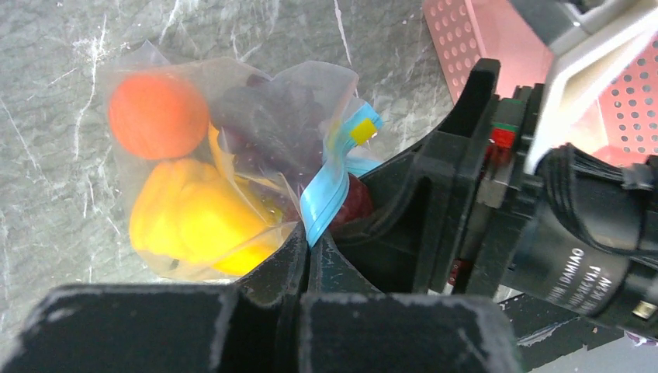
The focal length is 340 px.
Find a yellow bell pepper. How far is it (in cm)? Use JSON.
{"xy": [195, 217], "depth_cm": 23.5}
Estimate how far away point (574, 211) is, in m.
0.11
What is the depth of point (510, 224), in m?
0.11
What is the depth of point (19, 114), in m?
0.29
